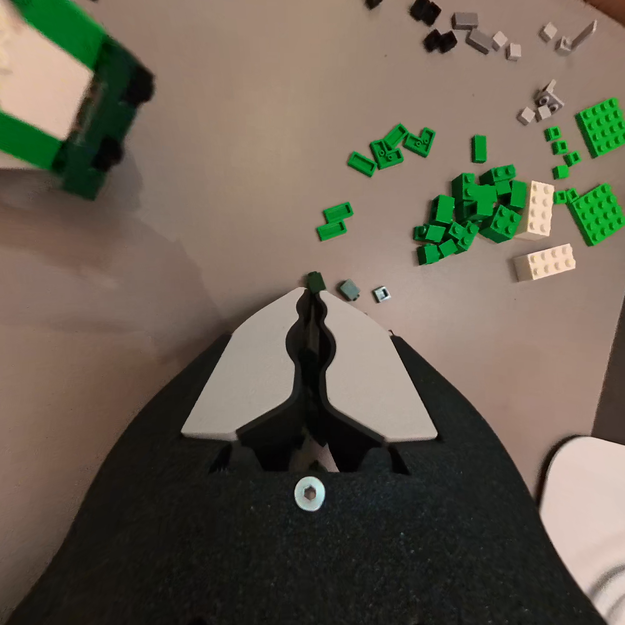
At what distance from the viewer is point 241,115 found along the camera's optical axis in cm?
14.4

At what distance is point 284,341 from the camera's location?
0.092 m

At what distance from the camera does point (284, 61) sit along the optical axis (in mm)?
148

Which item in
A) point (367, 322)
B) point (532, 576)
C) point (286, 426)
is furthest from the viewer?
point (367, 322)

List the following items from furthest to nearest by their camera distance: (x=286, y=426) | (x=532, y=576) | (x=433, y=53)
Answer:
(x=433, y=53) → (x=286, y=426) → (x=532, y=576)

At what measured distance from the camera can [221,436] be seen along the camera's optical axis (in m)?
0.063

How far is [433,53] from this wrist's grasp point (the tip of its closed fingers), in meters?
0.170

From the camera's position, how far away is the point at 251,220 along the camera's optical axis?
143 mm

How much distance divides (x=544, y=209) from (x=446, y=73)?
0.343ft

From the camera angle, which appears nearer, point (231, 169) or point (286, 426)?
point (286, 426)

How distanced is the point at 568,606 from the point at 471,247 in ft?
0.531

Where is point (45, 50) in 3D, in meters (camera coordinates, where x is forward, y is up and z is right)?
(0.049, 0.049, -0.050)

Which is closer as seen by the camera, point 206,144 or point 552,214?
point 206,144

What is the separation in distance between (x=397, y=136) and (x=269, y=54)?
3.36 inches

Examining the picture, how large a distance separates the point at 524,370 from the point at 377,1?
24.1 cm

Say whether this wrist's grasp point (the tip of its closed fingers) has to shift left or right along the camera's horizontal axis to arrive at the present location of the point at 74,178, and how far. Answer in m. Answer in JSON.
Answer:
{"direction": "left", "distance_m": 0.053}

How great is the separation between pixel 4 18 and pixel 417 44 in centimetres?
20.2

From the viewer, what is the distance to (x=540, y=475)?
16.7cm

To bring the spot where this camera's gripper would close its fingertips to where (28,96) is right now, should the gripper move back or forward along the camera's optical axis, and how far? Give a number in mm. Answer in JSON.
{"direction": "back", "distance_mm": 92}

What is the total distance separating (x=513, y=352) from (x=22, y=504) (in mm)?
274

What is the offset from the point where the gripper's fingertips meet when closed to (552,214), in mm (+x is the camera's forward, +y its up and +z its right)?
(30, 55, 158)

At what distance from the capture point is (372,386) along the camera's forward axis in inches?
2.98

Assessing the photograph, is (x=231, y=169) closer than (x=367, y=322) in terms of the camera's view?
No

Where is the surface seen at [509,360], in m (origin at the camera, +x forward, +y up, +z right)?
(0.166, -0.030, 0.125)

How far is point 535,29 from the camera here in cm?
17.5

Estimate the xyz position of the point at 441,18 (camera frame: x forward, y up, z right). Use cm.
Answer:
(16.4, 18.3, 8.1)

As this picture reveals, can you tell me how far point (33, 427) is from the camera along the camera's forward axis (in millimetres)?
124
